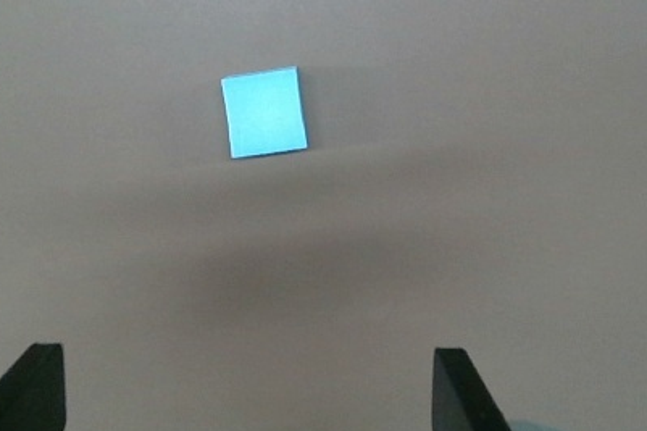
claw tip to the blue block distance:
13 inches.
